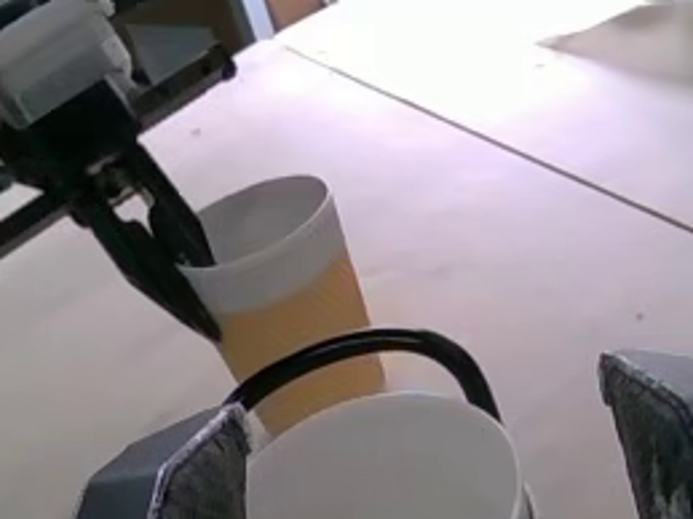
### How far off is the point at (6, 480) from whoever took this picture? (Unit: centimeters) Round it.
45 cm

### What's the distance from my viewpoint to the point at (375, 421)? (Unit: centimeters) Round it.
24 cm

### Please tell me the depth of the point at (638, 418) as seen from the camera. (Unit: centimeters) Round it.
9 cm

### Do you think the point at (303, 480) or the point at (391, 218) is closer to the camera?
the point at (303, 480)

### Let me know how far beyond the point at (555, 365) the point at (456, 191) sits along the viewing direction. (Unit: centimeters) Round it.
14 cm

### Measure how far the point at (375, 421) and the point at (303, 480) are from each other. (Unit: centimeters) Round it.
2 cm

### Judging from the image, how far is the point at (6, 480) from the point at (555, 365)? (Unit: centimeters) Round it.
24 cm

